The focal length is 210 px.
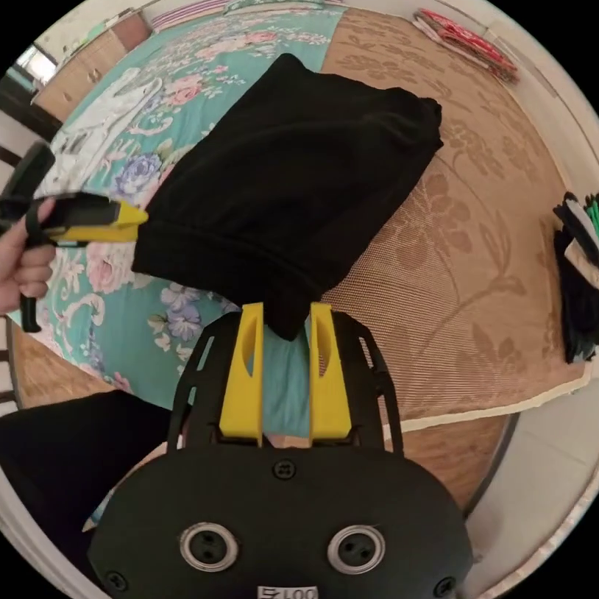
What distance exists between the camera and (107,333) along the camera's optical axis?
212mm

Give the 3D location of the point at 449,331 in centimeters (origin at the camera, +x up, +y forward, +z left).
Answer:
(-3.6, 21.4, -18.2)

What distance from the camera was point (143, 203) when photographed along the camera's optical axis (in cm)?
23.8

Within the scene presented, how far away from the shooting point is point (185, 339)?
0.688 feet

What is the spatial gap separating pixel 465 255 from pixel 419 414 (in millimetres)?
218

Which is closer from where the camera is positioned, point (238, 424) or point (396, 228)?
point (238, 424)

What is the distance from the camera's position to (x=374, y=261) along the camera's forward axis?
0.737 ft

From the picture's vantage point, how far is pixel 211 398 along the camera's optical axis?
6.6 centimetres

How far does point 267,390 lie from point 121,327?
215 millimetres

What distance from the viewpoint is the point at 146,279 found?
222mm

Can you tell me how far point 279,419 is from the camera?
7.73 inches

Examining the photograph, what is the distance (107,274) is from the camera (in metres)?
0.223

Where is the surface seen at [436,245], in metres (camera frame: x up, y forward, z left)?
(0.072, 0.237, -0.179)

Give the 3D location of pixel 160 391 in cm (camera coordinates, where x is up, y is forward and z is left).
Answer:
(-11.3, 20.5, 17.1)

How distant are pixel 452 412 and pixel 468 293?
0.155m

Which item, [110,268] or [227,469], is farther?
[110,268]

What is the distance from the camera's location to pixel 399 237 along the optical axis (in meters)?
0.233

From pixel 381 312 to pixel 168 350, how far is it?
24.5 centimetres

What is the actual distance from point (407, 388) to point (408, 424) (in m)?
0.051

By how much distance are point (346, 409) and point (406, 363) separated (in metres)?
0.174
